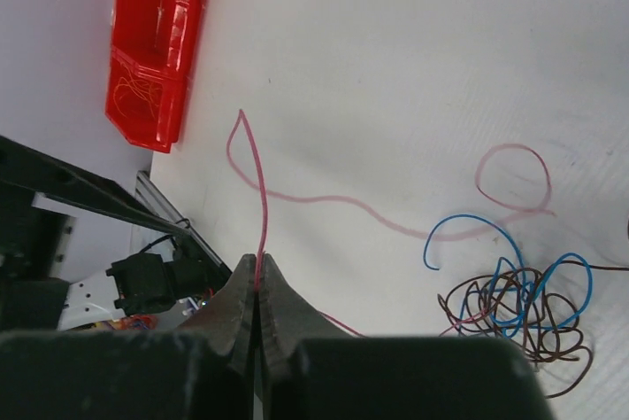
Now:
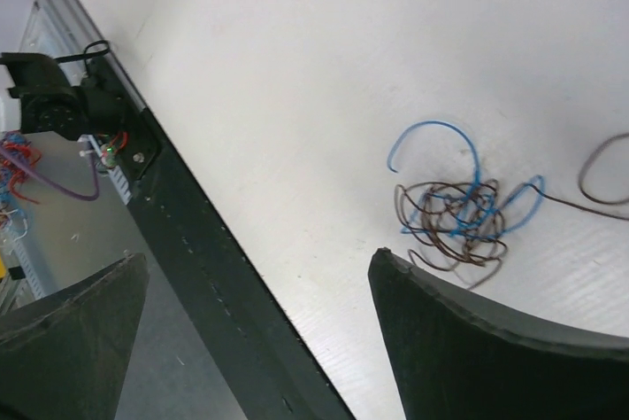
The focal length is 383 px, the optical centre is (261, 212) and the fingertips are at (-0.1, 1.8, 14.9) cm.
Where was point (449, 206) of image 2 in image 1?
[501, 298]
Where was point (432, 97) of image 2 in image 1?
[444, 196]
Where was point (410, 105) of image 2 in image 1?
[426, 207]
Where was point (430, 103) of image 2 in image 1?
[444, 201]
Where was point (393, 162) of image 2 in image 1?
[430, 260]
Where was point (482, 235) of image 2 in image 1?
[553, 324]
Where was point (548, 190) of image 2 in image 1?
[597, 260]
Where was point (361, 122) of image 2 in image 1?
[389, 232]
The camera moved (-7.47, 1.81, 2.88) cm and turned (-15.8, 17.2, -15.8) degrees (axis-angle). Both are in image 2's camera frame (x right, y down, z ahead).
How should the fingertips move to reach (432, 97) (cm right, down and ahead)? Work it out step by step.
Match in image 1: (444, 196)
Lens distortion: small
Without the rotation = (444, 196) rotated by (15.8, -17.2, 15.8) degrees = (333, 127)
Disparity in x = 333 - 432 = -99 px
Pixels from centre = 333 - 261 = 72 px
Depth = (focal length × move right - pixels from centre × move ahead) / disparity = (383 × (-7.47) - 72 × 2.88) / (-99) = (-2861.01 - 207.36) / (-99) = -3068.37 / (-99) = 31.0 cm
Right of the camera = (x - centre x) × depth / focal length = (432 - 261) × 31.0 / 383 = 13.8 cm
Down from the camera = (y - centre y) × depth / focal length = (97 - 212) × 31.0 / 383 = -9.3 cm
From the fingertips = (right, down, depth) - fingertips = (13.8, -9.3, 31.0) - (-0.1, 1.8, 14.9) = (13.9, -11.1, 16.1) cm
If I closed now, would that point be between the fingertips? no
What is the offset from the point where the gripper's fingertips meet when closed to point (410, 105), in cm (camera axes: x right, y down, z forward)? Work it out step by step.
Match in image 1: (426, 207)
Lens distortion: small
Without the rotation = (426, 207) rotated by (15.8, -17.2, 15.8) degrees = (315, 132)
Disparity in x = 315 - 410 = -95 px
Pixels from centre = 315 - 261 = 54 px
Depth = (focal length × move right - pixels from centre × move ahead) / disparity = (383 × (-7.47) - 54 × 2.88) / (-95) = (-2861.01 - 155.52) / (-95) = -3016.53 / (-95) = 31.8 cm
Right of the camera ≈ 12.5 cm
Down from the camera ≈ -9.0 cm
From the fingertips = (right, down, depth) - fingertips = (12.5, -9.0, 31.8) - (-0.1, 1.8, 14.9) = (12.6, -10.8, 16.9) cm
If I closed now, would that point be between the fingertips? no
